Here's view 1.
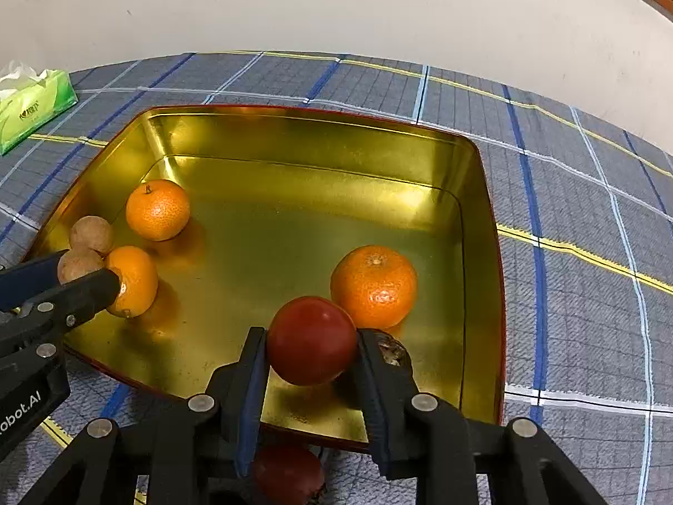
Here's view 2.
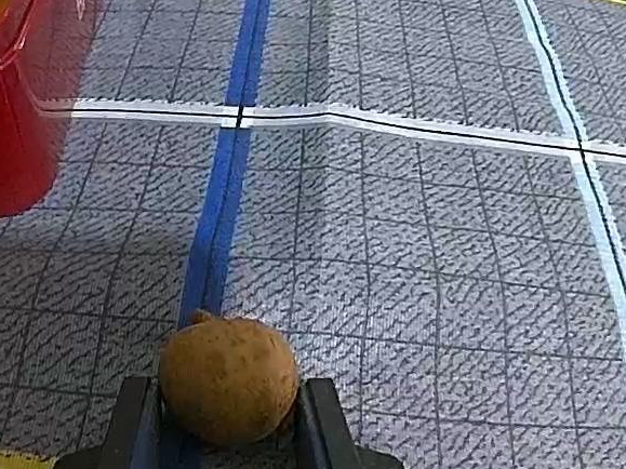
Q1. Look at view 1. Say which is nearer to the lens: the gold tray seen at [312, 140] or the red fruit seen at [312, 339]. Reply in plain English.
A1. Checking the gold tray seen at [312, 140] against the red fruit seen at [312, 339], the one with less depth is the red fruit.

